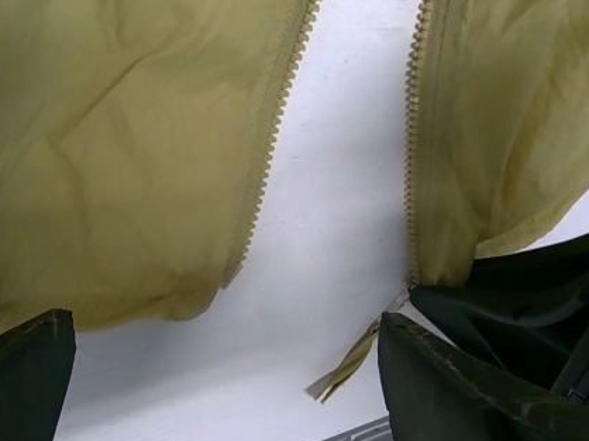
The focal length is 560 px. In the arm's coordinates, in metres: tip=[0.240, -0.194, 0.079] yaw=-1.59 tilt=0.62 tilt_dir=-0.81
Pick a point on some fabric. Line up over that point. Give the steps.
Fabric: pixel (45, 95)
Going straight down, the gripper lands at: (153, 242)
Error right in the picture ≈ -0.029 m
Error up in the picture ≈ 0.054 m
Picture right, in the arm's axes = (cos(yaw), sin(yaw)) = (cos(-1.59), sin(-1.59)) = (-0.019, -1.000)
Picture up, in the arm's axes = (-sin(yaw), cos(yaw)) = (1.000, -0.019)
Move = error right · picture right + error up · picture up = -0.029 · (-0.019, -1.000) + 0.054 · (1.000, -0.019) = (0.055, 0.028) m
Target = tip + move = (0.240, -0.194) + (0.055, 0.028) = (0.295, -0.166) m
Distance to move = √(0.055² + 0.028²) = 0.062 m
Lined up already (within 0.02 m)? 0.062 ≥ 0.02, so no
